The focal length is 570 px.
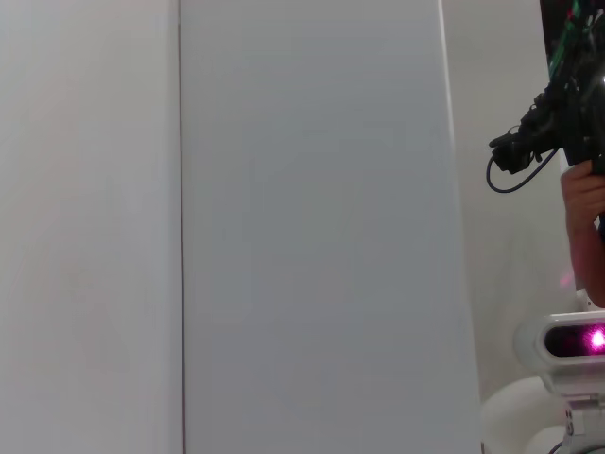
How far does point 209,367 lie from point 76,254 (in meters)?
0.28

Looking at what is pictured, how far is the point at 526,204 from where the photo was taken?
1327 millimetres

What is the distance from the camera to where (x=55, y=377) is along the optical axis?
0.57 m

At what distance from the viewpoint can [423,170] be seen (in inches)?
30.85

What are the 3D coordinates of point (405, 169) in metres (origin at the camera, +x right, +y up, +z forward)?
(0.149, 0.082, 0.789)

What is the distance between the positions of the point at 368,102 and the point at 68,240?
1.437 feet

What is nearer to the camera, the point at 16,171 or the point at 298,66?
the point at 16,171

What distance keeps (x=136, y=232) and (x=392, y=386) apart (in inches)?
15.27

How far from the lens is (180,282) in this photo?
843mm

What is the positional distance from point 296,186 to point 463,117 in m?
0.74

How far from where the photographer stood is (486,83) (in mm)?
1400

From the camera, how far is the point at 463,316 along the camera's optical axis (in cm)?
75.6

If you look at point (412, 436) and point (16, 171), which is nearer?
point (16, 171)

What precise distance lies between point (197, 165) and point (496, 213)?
77.8cm

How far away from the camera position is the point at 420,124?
2.591ft

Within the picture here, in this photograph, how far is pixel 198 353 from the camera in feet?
2.70

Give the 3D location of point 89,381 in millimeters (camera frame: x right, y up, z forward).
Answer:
(-220, -162, 618)

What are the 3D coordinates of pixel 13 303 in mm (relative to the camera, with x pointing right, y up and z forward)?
(-252, -66, 520)

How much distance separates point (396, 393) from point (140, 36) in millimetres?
590

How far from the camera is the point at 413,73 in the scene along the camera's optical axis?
79.8cm

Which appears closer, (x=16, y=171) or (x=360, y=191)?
(x=16, y=171)
